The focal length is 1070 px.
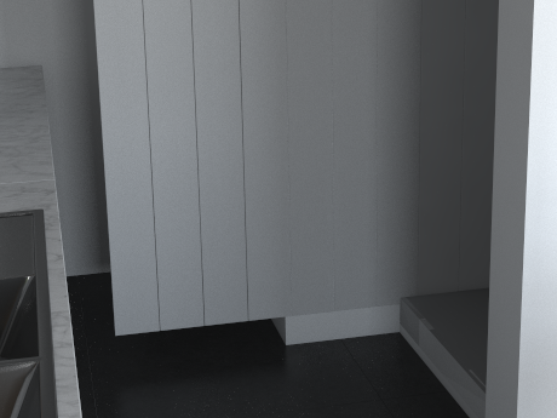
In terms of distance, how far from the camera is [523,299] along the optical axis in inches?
98.8

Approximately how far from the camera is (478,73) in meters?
3.62

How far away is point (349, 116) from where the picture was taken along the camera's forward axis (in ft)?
11.7

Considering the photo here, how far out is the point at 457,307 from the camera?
3.73 metres

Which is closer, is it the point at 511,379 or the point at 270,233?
the point at 511,379

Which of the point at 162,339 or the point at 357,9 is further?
the point at 162,339

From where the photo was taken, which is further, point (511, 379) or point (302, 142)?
point (302, 142)

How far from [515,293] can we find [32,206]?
1.14 metres

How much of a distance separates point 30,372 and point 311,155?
6.60 ft

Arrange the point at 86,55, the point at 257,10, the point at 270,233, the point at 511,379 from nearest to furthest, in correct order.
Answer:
1. the point at 511,379
2. the point at 257,10
3. the point at 270,233
4. the point at 86,55

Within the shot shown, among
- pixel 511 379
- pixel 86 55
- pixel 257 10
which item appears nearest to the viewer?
pixel 511 379

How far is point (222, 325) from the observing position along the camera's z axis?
12.9 ft

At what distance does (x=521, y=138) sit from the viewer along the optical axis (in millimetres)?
2423

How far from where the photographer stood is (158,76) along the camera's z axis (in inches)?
133

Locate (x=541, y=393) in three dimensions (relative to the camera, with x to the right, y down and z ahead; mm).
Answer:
(624, 434, 2598)

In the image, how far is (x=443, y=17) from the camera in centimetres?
354

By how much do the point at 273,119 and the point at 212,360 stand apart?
85cm

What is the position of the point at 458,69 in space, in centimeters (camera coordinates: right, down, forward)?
(60, -47, 360)

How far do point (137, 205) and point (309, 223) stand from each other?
0.59m

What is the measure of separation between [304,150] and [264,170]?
15cm

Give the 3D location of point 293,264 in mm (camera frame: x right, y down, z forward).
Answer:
(51, 189, 3683)

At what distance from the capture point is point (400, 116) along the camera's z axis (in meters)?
3.61

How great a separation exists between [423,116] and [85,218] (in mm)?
1516
